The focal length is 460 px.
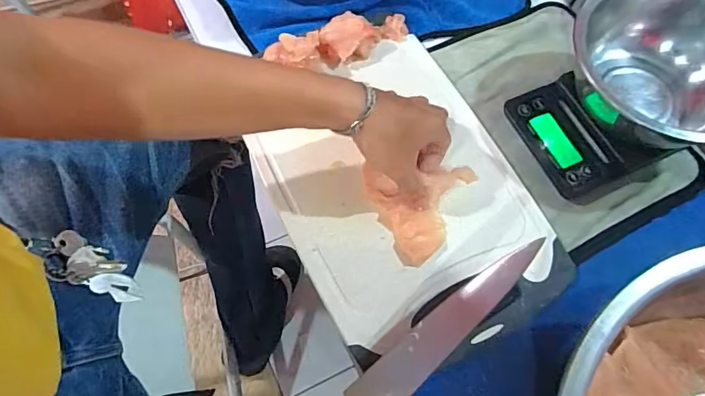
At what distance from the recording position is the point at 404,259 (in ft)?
1.44

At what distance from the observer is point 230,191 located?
0.66m

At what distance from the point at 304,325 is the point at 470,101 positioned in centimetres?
58.8

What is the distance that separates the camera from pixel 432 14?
563mm

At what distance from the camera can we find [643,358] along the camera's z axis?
1.306 ft

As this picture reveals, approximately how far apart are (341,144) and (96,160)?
245mm

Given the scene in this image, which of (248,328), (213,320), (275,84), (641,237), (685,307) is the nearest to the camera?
(275,84)

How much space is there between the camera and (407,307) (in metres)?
0.42

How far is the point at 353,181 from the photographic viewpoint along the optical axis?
46.7 cm

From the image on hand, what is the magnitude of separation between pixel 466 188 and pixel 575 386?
0.23 m

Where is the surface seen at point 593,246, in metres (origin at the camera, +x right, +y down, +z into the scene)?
(0.239, 0.048, 0.458)

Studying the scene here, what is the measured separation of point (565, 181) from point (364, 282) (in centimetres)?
23.6

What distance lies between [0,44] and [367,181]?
0.30 metres

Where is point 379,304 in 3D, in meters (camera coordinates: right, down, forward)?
(0.025, 0.097, 0.422)

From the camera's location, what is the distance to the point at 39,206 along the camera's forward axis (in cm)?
41.5

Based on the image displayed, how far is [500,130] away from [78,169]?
1.424 feet

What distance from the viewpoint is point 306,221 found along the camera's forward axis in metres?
0.45

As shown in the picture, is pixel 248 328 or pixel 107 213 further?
pixel 248 328

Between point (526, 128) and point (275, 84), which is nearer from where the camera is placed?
point (275, 84)

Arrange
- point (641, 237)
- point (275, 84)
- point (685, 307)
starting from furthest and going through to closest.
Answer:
point (641, 237)
point (685, 307)
point (275, 84)

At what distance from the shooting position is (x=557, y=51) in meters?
0.55

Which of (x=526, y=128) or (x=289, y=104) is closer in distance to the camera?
(x=289, y=104)

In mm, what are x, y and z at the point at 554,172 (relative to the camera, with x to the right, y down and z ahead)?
(212, -26, 484)
